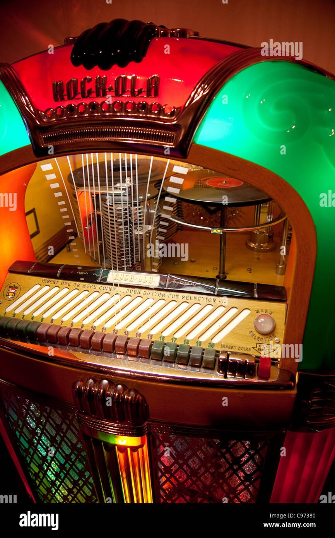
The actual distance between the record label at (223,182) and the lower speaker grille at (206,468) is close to 25.2 inches.
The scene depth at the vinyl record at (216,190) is 45.8 inches.
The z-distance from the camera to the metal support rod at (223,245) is 45.1 inches.
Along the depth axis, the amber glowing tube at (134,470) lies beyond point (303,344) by 7.1 inches.
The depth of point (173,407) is 40.5 inches.
